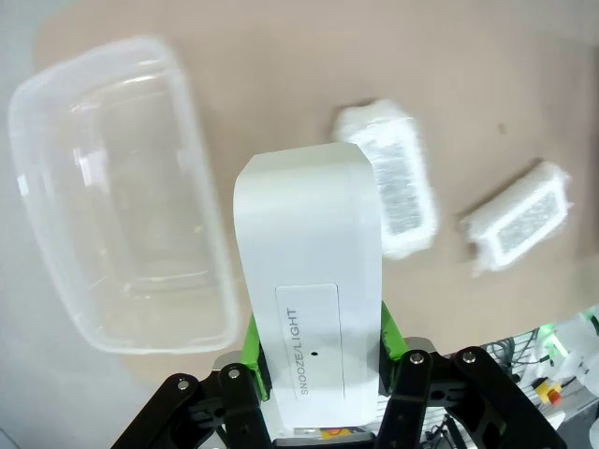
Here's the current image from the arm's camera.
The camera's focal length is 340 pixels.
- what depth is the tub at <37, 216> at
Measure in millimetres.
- Estimated at 289 millimetres.
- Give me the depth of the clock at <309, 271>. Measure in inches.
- Looks like 4.2 inches.
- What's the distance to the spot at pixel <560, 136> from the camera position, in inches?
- 14.7 inches, roughly.
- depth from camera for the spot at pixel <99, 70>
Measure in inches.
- I'd say 11.1 inches.
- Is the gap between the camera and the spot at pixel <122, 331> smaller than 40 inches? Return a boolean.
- true
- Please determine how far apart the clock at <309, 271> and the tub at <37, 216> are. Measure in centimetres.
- About 33.9 centimetres apart.
